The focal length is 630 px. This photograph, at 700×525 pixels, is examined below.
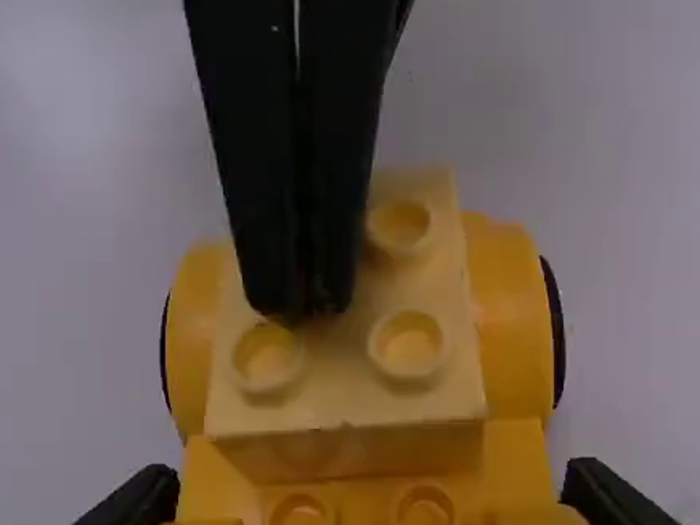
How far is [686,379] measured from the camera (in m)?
0.110

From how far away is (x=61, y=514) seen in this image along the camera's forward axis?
0.107m

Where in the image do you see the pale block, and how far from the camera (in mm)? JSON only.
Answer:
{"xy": [339, 387], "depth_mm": 74}

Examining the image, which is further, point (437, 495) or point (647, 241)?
point (647, 241)

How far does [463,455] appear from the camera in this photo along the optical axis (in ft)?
0.255

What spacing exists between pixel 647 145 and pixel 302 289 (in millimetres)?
113

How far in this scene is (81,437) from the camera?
11.5 centimetres

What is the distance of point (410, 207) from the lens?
8.8 centimetres

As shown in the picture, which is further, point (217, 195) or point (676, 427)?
point (217, 195)

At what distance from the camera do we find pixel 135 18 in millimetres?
206

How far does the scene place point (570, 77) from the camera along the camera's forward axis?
165mm

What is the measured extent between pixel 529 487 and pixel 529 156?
0.089 m

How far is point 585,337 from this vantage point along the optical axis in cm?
11.7

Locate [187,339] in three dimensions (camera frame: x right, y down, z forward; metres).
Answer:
(-0.023, 0.011, 0.091)

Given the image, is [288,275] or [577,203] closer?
[288,275]

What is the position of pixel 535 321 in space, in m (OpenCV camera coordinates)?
(0.026, 0.008, 0.087)

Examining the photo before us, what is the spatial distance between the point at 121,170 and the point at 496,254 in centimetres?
10.7

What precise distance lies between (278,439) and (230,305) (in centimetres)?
1.8
